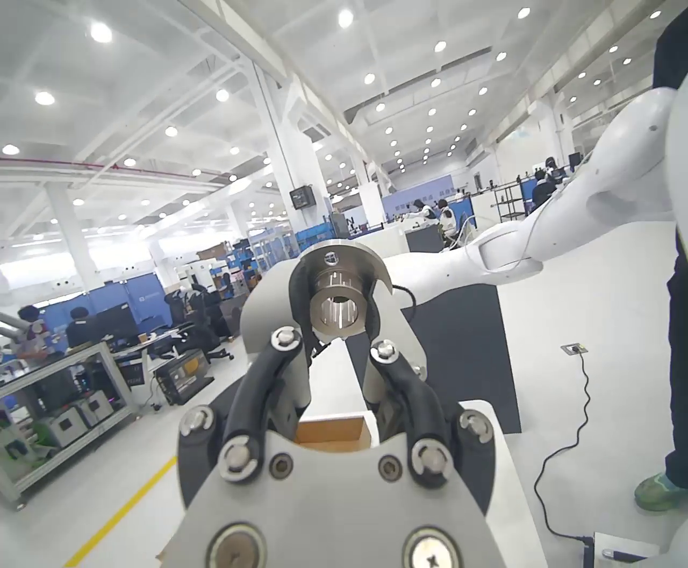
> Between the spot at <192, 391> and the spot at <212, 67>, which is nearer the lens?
The spot at <192, 391>
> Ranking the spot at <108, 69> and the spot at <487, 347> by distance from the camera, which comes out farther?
The spot at <108, 69>
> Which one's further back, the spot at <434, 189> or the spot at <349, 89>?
The spot at <434, 189>
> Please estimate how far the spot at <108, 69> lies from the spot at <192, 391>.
4.56 metres
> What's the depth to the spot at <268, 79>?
3.98 metres
